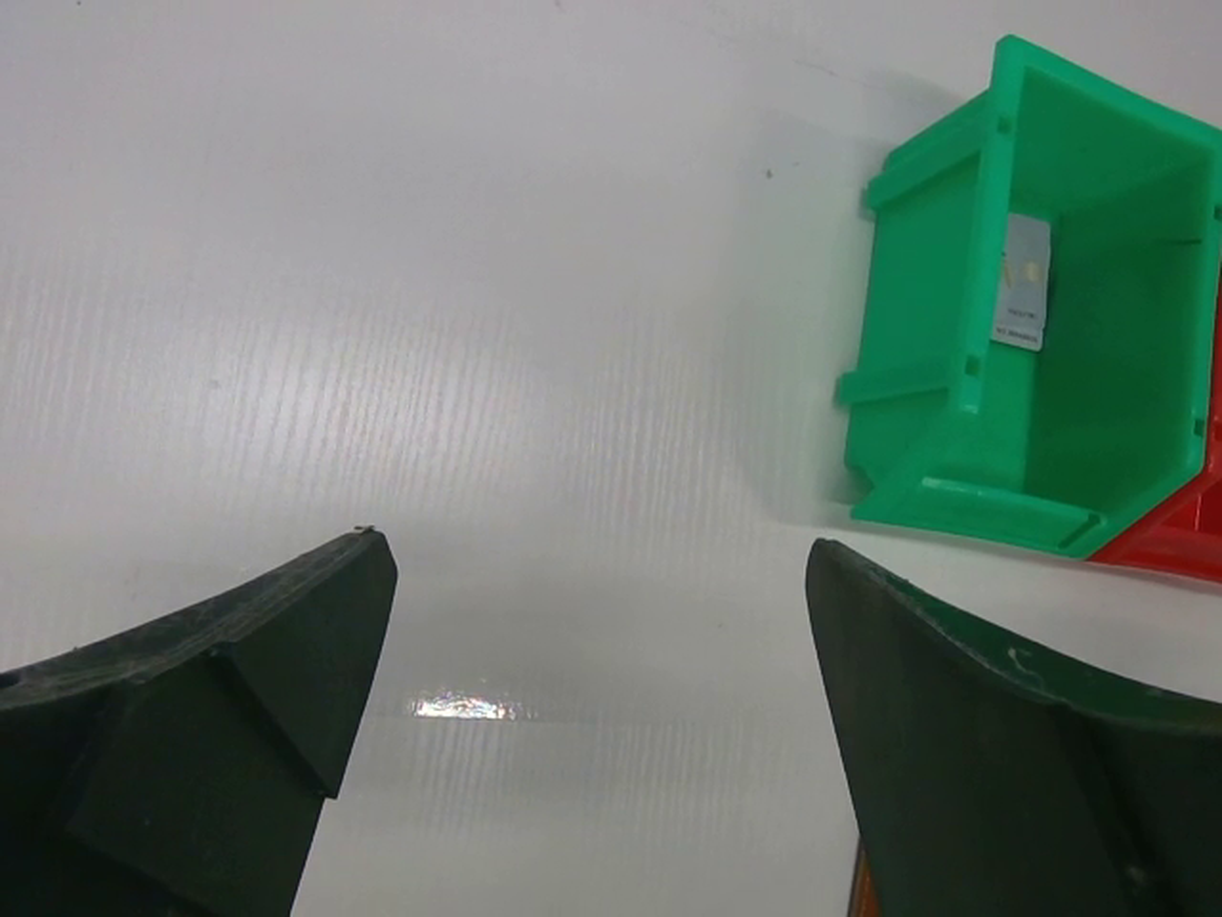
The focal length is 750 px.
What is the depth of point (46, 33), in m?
0.24
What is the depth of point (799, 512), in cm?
32.0
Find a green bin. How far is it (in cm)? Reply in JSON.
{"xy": [1093, 409], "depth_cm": 31.9}
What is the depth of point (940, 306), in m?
0.27
